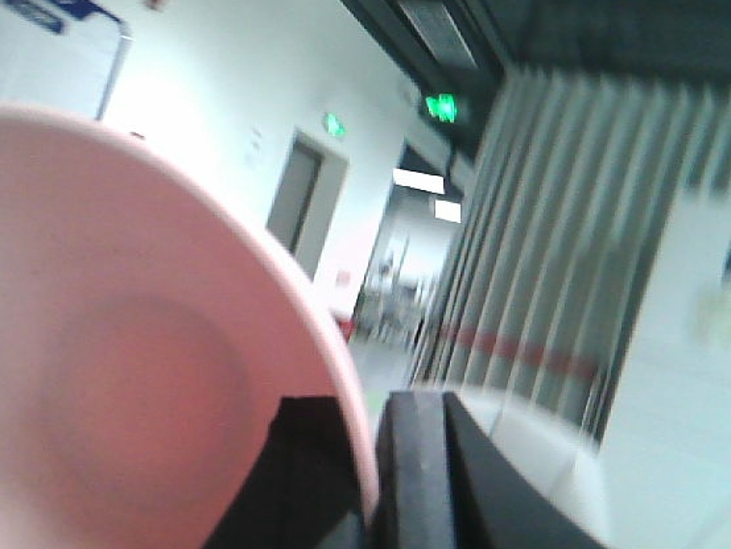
the surface at (96, 375) depth:
163 mm
the surface at (62, 145) distance from viewpoint:
110 mm
depth at the surface at (230, 482):
160 mm
range to the surface at (521, 507):
84 mm
depth at the surface at (693, 378):
2798 mm
closer to viewer the surface at (28, 123) vs the surface at (217, 463):
The surface at (28, 123)
